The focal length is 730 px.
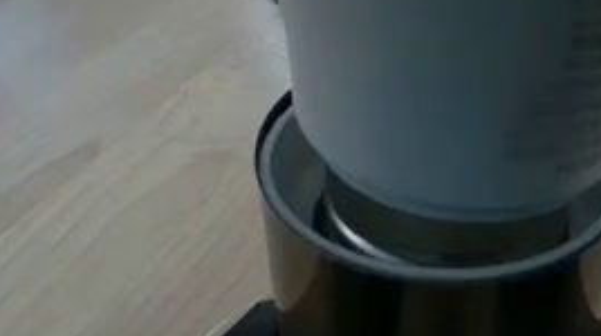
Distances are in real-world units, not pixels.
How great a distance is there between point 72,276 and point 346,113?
0.13m

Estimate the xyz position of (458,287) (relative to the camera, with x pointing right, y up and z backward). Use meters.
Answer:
(0.014, -0.011, -0.065)

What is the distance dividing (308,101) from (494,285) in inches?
0.93

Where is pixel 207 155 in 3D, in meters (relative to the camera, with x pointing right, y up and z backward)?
(-0.026, 0.003, -0.212)

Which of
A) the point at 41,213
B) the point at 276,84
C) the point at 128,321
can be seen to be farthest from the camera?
the point at 276,84

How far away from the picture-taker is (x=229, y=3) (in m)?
0.30

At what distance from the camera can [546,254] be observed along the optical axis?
66 mm

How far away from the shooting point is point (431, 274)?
65 millimetres

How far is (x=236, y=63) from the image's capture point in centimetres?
25.8

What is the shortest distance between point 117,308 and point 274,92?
0.318 feet

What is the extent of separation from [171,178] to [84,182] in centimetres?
2.4

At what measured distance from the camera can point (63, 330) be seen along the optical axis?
16.2cm

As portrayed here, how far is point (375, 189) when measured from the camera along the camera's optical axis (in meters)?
0.07

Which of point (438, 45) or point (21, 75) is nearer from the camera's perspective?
point (438, 45)

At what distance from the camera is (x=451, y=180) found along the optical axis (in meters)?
0.06

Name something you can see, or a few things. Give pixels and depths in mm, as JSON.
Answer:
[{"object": "small white pear-shaped lightbulb", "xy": [503, 10], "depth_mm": 49}]

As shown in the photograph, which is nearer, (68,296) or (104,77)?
(68,296)

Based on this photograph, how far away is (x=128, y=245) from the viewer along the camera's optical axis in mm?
183
